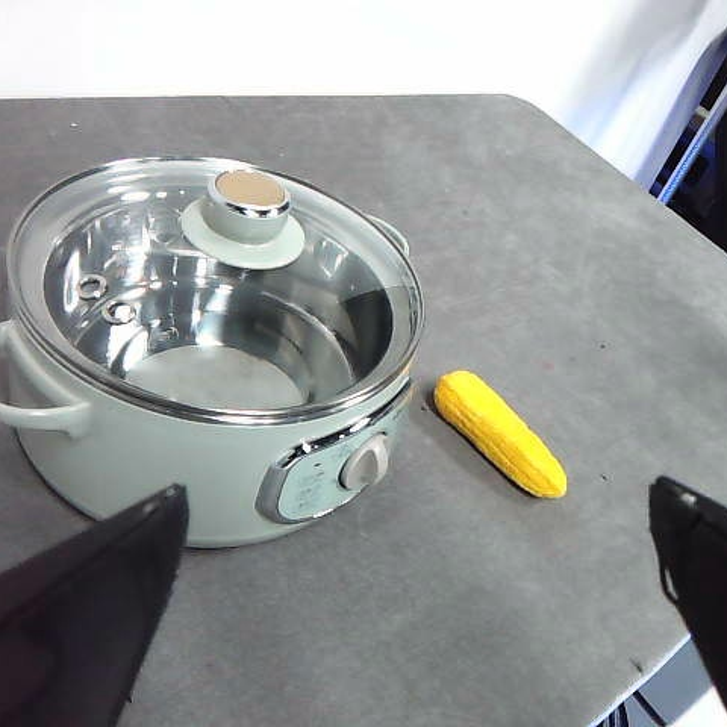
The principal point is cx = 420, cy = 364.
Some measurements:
Locate the corn relative to the gripper fingertips. Express the answer as x, y, z in inches on the camera axes x right, y down, z forward. (1.5, 0.2, 16.8)
If the camera's axes are x right, y down, z forward, what are the coordinates of the lid relative to the camera, in inches? (-6.1, -2.2, 19.8)
